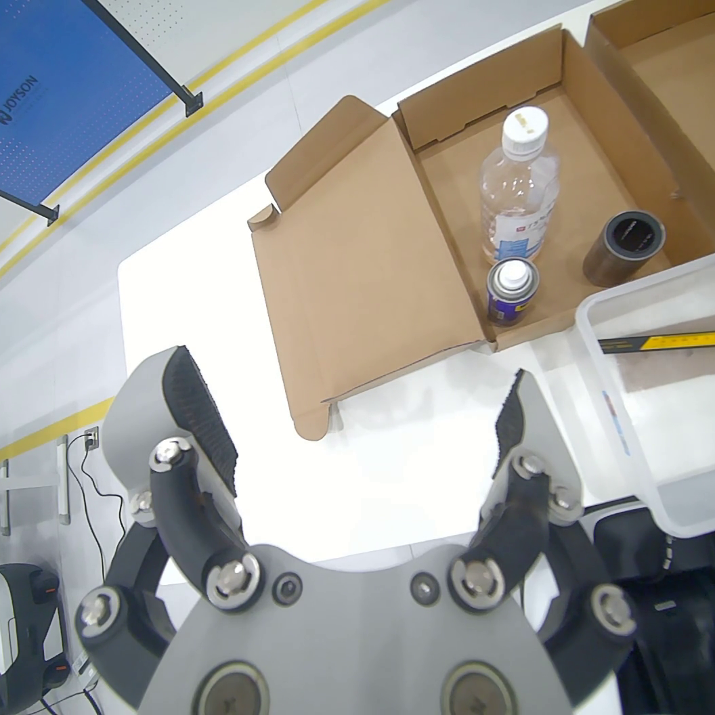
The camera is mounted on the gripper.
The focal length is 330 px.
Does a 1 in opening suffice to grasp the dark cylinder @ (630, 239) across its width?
no
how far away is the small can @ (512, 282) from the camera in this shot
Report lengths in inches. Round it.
11
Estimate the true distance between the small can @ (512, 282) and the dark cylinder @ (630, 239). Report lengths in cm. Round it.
14
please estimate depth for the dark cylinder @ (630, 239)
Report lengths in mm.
299
